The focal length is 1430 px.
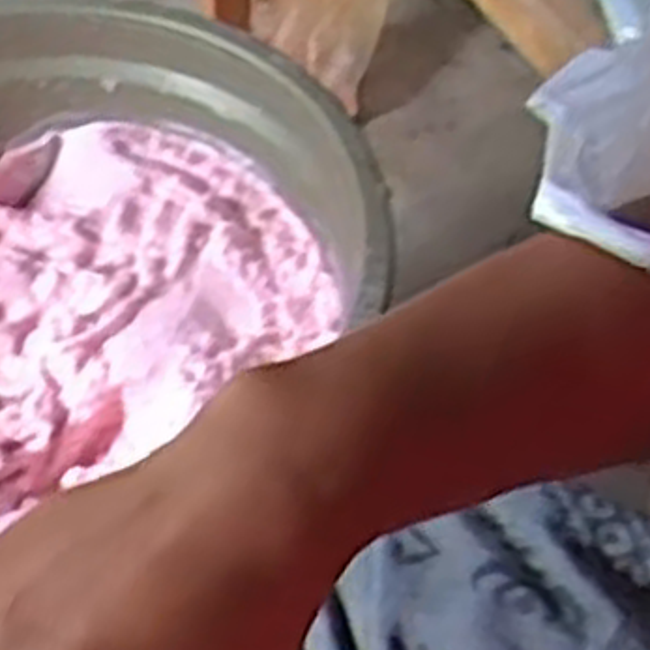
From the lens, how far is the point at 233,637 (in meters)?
0.319

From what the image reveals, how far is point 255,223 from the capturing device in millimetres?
839

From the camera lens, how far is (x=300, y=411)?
35.0cm

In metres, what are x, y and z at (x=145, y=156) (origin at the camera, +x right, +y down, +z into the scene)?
(-0.109, -0.103, 0.878)

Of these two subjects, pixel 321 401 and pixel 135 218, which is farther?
pixel 135 218

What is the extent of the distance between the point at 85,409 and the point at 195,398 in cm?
6.8

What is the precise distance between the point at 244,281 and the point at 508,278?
42.7 cm

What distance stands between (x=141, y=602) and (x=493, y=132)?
98.2 cm

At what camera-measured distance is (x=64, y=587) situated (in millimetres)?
313

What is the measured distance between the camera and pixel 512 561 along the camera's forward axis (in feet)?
1.887

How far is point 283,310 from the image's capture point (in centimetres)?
80.6

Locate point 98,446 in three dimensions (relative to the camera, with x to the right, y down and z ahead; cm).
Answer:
(-12.5, 6.7, 79.3)

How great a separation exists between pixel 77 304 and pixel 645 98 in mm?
419

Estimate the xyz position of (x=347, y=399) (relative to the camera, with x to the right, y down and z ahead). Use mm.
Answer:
(6, 19, 356)

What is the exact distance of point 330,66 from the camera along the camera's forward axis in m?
1.278

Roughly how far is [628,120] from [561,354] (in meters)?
0.110

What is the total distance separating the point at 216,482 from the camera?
0.331 m

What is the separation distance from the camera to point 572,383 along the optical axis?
39.5cm

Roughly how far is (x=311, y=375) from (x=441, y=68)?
3.339ft
